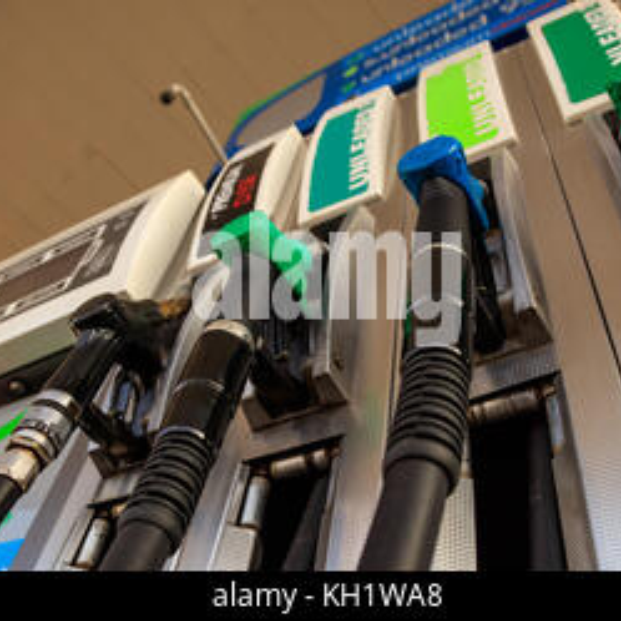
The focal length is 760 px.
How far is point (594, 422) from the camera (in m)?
0.747
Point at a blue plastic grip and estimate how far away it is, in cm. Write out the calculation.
Pixel: (442, 165)
Opposite edges: (410, 150), (487, 215)
Span in the image = sqrt((487 - 410)^2 + (215 - 150)^2) = 101 px
Real span: about 11.2 cm
Distance from the camera = focal length * real span / span in the image = 760 * 11.2 / 101 = 84.3 cm
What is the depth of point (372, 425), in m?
0.903
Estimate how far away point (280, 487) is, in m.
0.969
